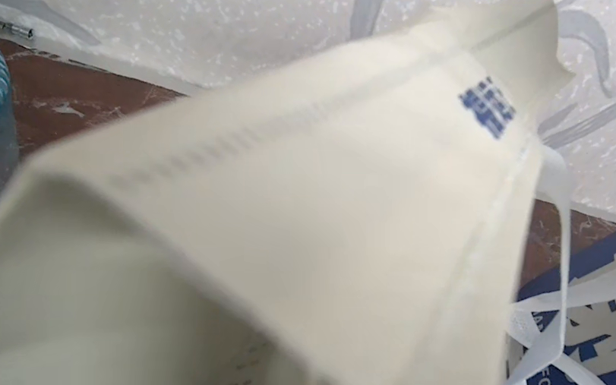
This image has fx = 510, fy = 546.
Which is at a greater distance from the camera, the surface at (586, 130) or the surface at (118, 101)? Use a full sentence. Between the surface at (586, 130) and the surface at (118, 101), the more distant from the lens is the surface at (586, 130).
Along the viewing direction, how far away is the surface at (580, 132), in mm? Use a full sentence. Measured from the camera, the surface at (580, 132) is 562 mm away.
Tell me if the surface at (193, 42) is beyond 260 mm from the camera. (Y/N) Y.
I'd like the distance from the camera to the surface at (144, 33). Answer in mm. Use a full sentence. From where the picture was taken, the surface at (144, 33) is about 500 mm away.
How far is the surface at (580, 132) located from the surface at (118, 101), in mm? Use a full sentence. The straight-line distance between the surface at (580, 132) and the surface at (118, 101) is 483 mm.
